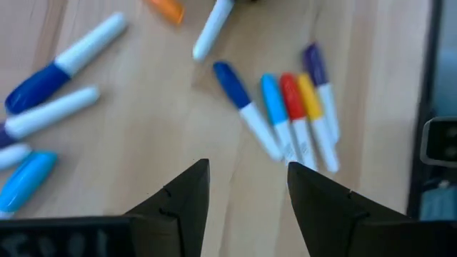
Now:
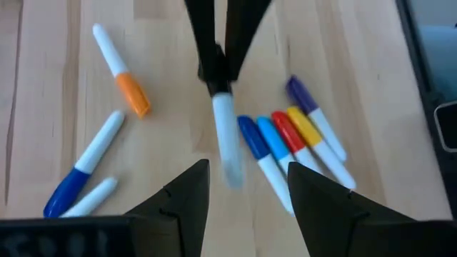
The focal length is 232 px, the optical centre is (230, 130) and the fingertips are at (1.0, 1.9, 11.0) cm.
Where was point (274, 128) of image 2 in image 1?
[279, 90]
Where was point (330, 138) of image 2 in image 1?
[329, 117]
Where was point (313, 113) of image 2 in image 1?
[323, 86]
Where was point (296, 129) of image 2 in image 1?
[301, 97]
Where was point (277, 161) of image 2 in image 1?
[272, 125]
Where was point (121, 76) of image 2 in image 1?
out of view
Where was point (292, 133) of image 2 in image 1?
[295, 100]
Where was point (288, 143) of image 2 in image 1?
[288, 109]
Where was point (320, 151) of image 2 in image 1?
[316, 126]
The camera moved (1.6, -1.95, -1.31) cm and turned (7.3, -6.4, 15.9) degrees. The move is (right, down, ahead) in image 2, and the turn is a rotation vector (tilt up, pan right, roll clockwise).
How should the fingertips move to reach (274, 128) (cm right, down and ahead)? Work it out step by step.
Same point in image 1: (279, 90)
Lens distortion: small
With the camera's turn undone = (279, 90) rotated by (-7.3, 6.4, -15.9) degrees = (296, 103)
Parallax in y = 103 - 128 = -25 px
Pixels from centre = 103 - 130 = -27 px
Depth = (focal length * move down - pixels from centre * move ahead) / parallax = (232 * (-1.95) - (-27) * (-1.31)) / (-25) = (-452.4 - 35.37) / (-25) = -487.77 / (-25) = 19.5 cm
Right of the camera = (x - centre x) * depth / focal length = (274 - 230) * 19.5 / 232 = 3.7 cm
Down from the camera = (y - centre y) * depth / focal length = (128 - 130) * 19.5 / 232 = -0.2 cm
Offset = (right, down, depth) - fingertips = (3.7, -0.2, 19.5) - (1.0, 1.9, 11.0) = (2.7, -2.1, 8.5) cm
Between the fingers? no
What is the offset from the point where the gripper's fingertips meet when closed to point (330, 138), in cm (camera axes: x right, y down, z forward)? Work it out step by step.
Same point in image 1: (329, 117)
Lens distortion: small
With the camera's turn undone = (329, 117) rotated by (-7.3, 6.4, -15.9) degrees = (356, 115)
Parallax in x = 356 - 330 = 26 px
Pixels from centre = 356 - 230 = 126 px
Depth = (focal length * move right - pixels from centre * move ahead) / parallax = (232 * 1.6 - 126 * (-1.31)) / 26 = (371.2 - (-165.06)) / 26 = 536.26 / 26 = 20.6 cm
Right of the camera = (x - centre x) * depth / focal length = (330 - 230) * 20.6 / 232 = 8.9 cm
Down from the camera = (y - centre y) * depth / focal length = (138 - 130) * 20.6 / 232 = 0.7 cm
Offset = (right, down, depth) - fingertips = (8.9, 0.7, 20.6) - (1.0, 1.9, 11.0) = (7.9, -1.2, 9.6) cm
Between the fingers? no
